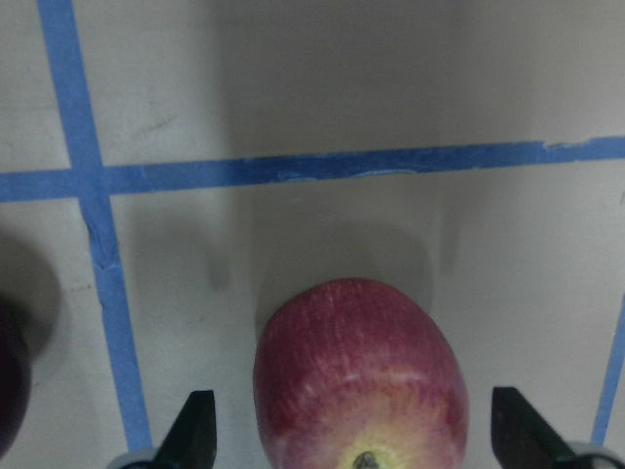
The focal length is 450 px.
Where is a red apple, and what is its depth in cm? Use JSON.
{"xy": [361, 390], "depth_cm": 13.3}
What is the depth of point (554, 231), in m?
0.20
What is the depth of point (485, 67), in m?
0.17
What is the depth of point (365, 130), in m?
0.17
